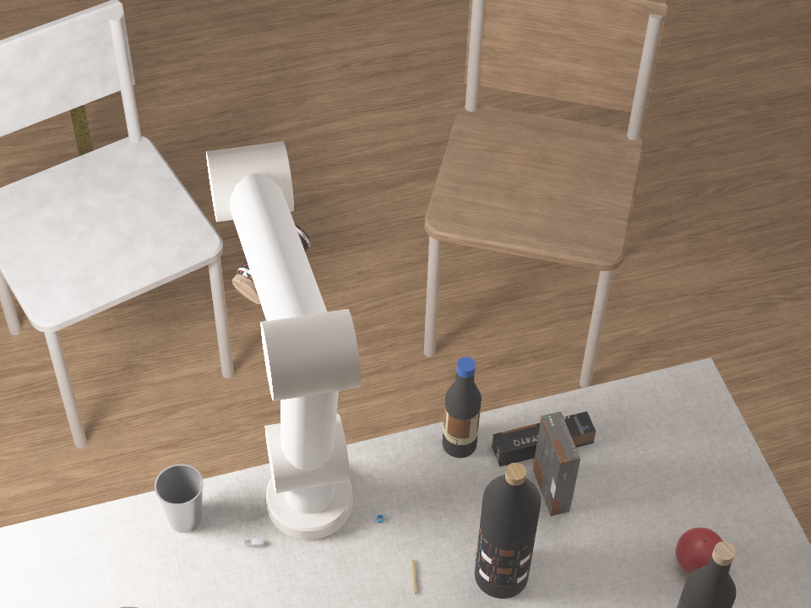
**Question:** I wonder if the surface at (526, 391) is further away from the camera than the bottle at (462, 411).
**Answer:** Yes

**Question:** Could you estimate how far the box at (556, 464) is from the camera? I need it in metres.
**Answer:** Roughly 2.43 m

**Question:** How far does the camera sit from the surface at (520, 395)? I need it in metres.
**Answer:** Roughly 3.58 m

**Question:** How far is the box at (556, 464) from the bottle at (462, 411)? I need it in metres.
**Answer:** Roughly 0.18 m

